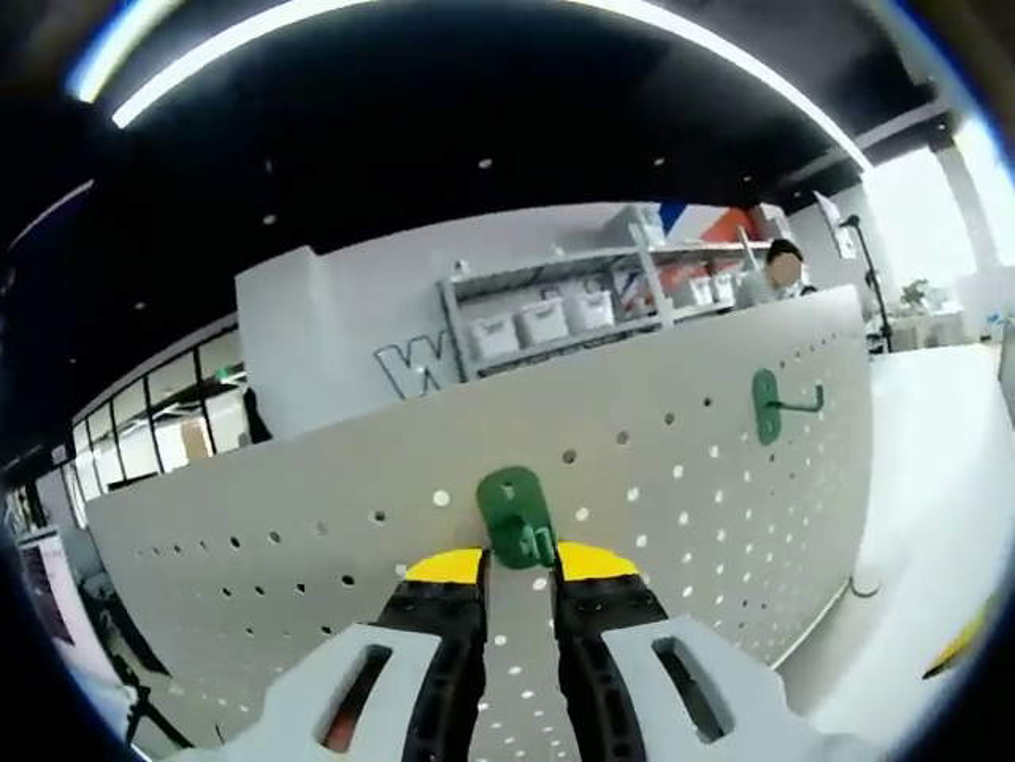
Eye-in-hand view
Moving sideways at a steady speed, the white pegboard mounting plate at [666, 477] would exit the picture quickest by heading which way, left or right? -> Right.
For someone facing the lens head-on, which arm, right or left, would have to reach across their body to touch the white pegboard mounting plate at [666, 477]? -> Right.
